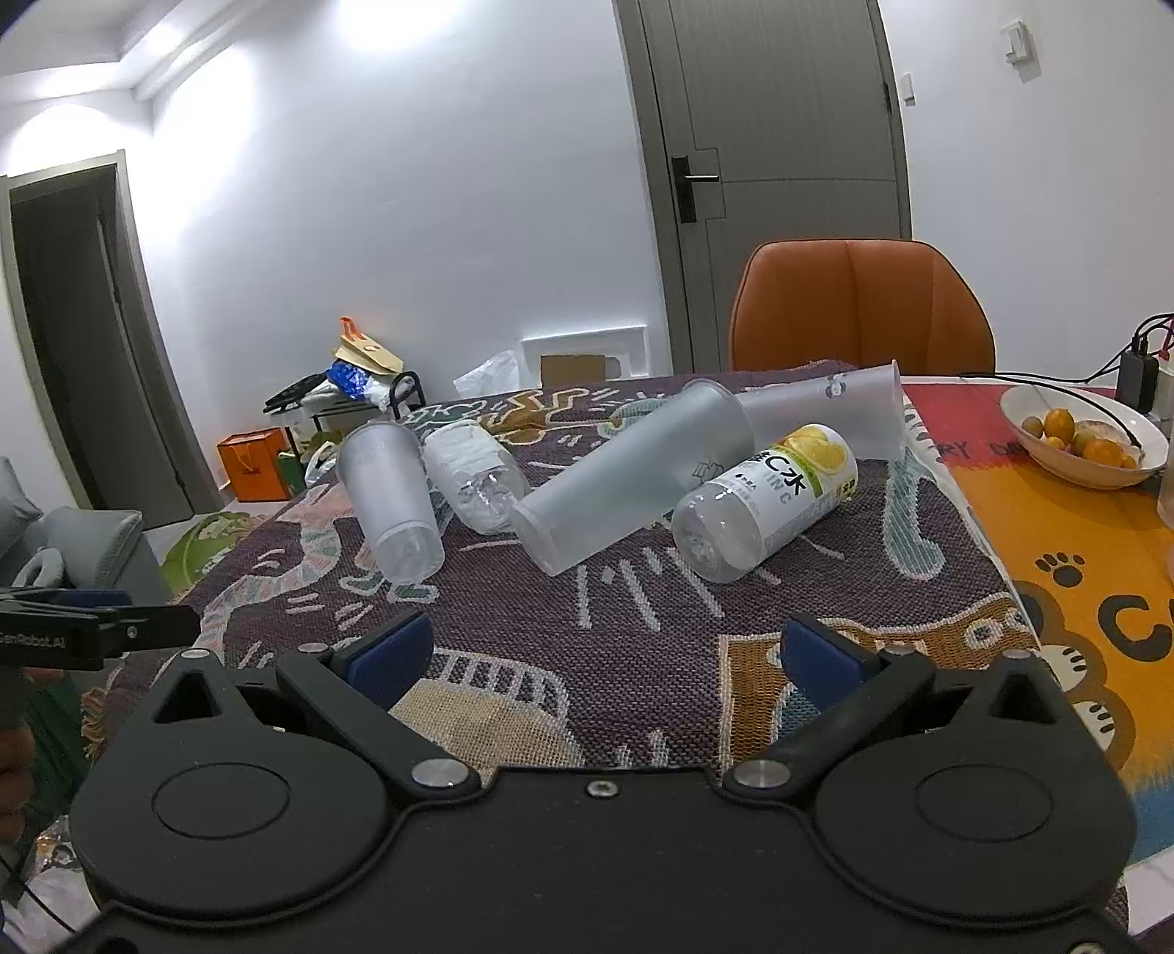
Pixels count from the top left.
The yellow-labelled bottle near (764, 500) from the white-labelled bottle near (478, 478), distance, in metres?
Roughly 0.209 m.

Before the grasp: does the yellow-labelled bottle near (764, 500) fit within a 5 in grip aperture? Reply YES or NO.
YES.

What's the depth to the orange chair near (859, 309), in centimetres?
Roughly 83.1 cm.

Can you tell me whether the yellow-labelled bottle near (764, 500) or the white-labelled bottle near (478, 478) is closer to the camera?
The yellow-labelled bottle.

